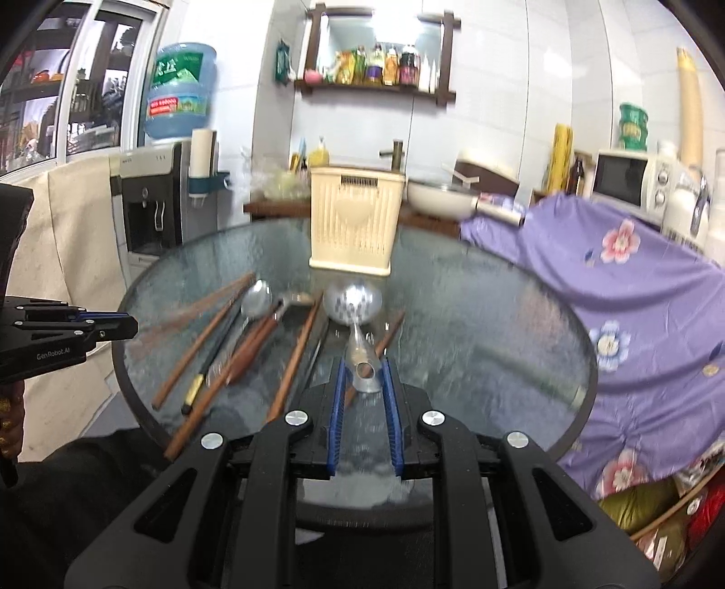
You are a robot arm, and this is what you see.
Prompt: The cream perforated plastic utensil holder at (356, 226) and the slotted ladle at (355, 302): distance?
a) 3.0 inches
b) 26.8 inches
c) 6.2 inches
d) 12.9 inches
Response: c

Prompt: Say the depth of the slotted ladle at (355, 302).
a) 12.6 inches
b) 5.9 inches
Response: a

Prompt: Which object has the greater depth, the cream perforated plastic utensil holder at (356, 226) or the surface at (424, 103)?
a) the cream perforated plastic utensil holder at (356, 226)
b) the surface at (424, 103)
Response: b

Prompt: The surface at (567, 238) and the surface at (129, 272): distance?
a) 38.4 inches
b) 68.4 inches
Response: b

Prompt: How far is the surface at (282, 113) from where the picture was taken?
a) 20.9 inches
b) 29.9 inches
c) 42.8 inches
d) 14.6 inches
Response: c

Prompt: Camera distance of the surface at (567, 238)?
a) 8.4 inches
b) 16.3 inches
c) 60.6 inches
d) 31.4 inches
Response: d

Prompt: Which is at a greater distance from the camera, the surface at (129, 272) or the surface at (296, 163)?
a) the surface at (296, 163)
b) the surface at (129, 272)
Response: a

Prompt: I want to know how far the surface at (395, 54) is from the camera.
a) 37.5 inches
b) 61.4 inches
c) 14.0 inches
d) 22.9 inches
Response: a

